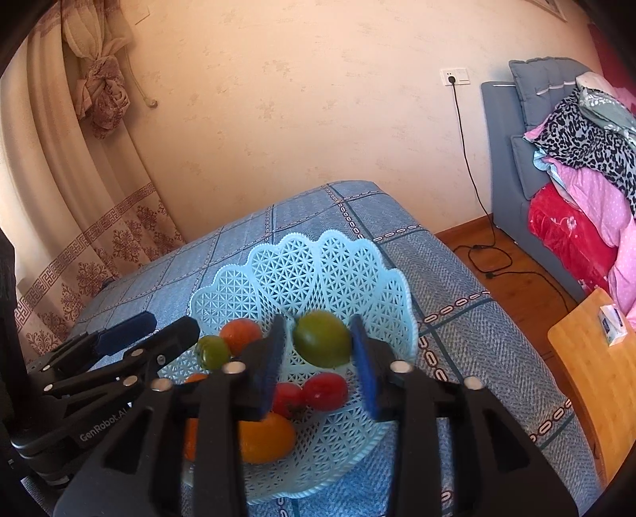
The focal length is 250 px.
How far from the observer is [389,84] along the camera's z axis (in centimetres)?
83.8

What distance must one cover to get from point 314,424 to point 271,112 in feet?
3.470

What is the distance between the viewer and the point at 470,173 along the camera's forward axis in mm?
1088

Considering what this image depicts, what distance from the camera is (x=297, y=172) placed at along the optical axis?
1.037 metres

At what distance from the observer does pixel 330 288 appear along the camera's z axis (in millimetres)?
214

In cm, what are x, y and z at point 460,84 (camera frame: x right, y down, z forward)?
(72.2, -87.7, 81.5)

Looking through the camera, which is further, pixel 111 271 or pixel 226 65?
pixel 226 65

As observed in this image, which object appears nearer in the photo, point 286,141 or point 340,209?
point 340,209

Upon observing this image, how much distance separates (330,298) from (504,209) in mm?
1426

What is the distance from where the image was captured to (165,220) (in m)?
1.012

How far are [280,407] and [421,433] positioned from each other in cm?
11.3

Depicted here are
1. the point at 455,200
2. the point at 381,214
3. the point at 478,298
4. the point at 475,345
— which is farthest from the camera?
the point at 455,200

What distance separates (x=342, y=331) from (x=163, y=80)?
123.3 cm

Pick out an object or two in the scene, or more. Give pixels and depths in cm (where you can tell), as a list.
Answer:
- wooden board (592, 358)
- light blue lattice basket (318, 262): 22.0 cm
- curtain (59, 198)

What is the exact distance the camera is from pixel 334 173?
105.6 cm

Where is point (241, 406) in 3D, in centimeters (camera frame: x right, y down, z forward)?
(-2.2, 4.4, 6.2)

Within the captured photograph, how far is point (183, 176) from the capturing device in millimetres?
975

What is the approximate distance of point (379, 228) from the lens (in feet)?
0.990
